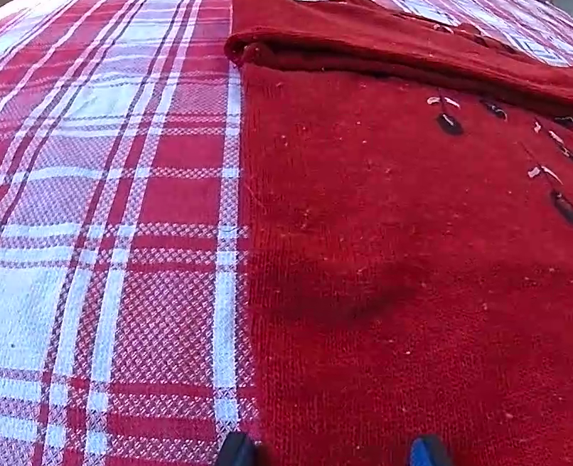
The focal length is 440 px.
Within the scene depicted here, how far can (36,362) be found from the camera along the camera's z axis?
0.411 ft

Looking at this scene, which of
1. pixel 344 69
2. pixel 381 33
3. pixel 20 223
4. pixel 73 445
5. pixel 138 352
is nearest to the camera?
pixel 73 445

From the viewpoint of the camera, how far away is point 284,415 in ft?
0.38

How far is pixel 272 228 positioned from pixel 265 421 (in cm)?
7.3

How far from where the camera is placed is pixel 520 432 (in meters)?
0.11

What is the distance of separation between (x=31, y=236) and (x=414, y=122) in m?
0.21

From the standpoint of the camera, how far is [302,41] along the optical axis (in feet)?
0.94

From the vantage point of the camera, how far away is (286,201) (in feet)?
0.58

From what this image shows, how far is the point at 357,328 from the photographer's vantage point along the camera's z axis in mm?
135

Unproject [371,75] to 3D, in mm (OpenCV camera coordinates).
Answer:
(56, -113, 291)

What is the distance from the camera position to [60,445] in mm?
108

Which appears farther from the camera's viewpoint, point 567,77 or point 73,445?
point 567,77

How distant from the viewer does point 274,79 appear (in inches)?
10.35

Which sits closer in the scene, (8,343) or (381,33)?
(8,343)

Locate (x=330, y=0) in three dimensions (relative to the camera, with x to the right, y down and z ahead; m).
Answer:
(0.040, -0.260, 0.432)

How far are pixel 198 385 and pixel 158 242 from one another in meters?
0.06

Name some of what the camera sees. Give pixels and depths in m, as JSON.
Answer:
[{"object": "red knitted sweater", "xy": [467, 268], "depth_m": 0.156}]

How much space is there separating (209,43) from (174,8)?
0.14 metres
